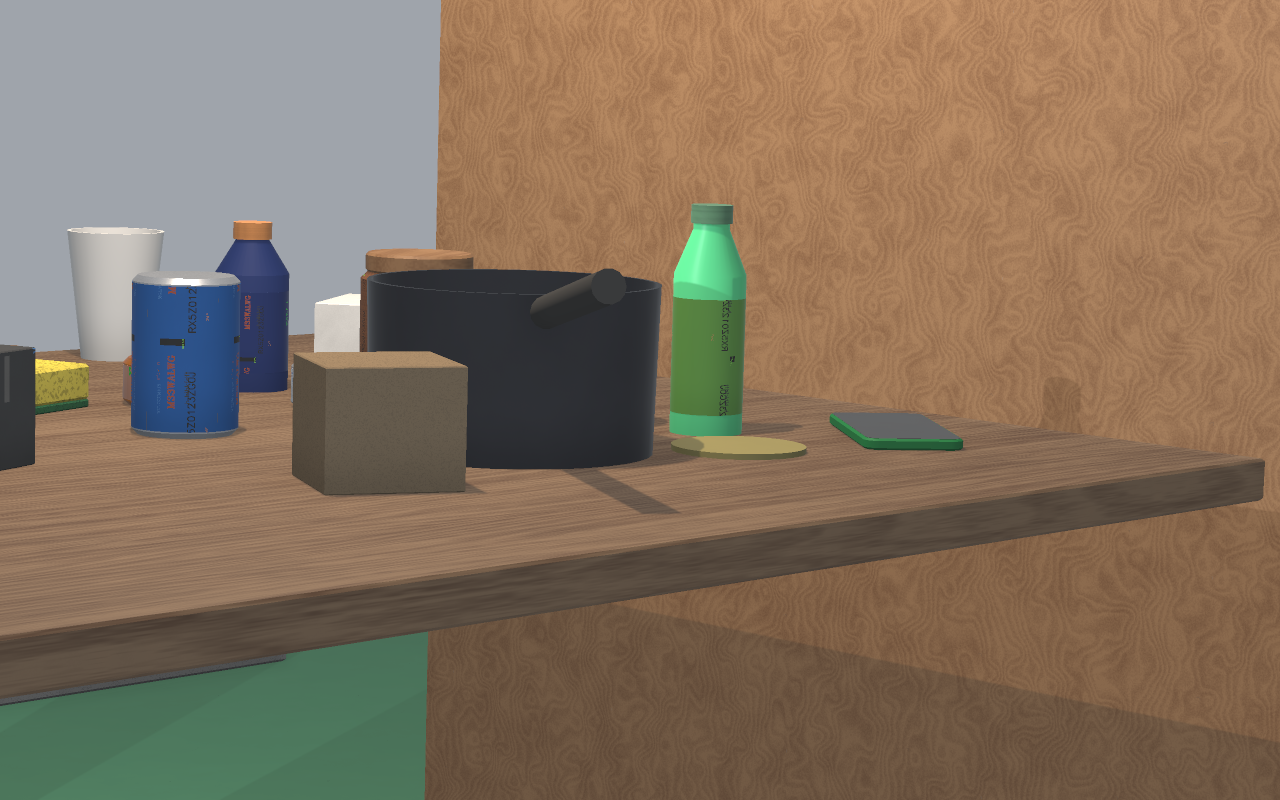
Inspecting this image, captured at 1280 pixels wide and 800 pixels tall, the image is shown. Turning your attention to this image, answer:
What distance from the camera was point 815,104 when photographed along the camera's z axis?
8.824 feet

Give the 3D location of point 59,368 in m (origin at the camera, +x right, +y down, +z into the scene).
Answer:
(-0.420, -0.023, 2.314)

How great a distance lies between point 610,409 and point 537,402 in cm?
5.4

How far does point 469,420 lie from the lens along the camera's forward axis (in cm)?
208.6

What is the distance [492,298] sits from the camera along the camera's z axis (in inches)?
81.57

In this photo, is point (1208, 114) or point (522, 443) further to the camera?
point (1208, 114)

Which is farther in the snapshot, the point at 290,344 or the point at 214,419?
the point at 290,344

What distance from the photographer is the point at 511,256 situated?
2961 millimetres

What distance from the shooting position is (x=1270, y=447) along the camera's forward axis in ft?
7.867

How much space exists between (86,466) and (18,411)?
0.056 metres

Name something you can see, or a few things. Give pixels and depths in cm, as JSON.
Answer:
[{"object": "bottle", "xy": [260, 307], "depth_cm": 245.4}, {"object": "can", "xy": [185, 354], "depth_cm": 217.7}]

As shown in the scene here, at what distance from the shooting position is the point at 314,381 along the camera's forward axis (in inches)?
77.66

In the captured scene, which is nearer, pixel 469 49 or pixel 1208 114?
pixel 1208 114

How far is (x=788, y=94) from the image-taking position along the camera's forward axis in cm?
271.0

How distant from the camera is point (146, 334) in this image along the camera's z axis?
2183mm

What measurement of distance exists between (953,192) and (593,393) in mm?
594

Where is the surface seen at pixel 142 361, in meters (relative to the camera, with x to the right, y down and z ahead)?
(-0.340, -0.026, 2.188)

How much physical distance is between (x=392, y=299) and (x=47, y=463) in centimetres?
24.8
